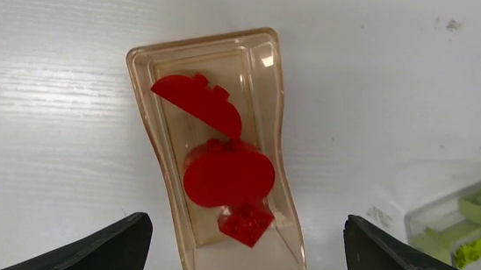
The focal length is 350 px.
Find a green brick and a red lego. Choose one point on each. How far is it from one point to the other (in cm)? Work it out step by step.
Green brick: pixel (477, 207), depth ≈ 30.7 cm
Red lego: pixel (205, 103), depth ≈ 21.8 cm
Offset in the image plane ≈ 24.2 cm
Depth offset = 30.7 − 21.8 = 8.9 cm
Distance = √(offset in the image plane² + depth offset²) = √(24.2² + 8.9²) = 25.8 cm
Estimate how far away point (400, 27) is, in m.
0.261
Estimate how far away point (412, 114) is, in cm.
28.7
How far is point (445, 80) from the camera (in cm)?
28.3
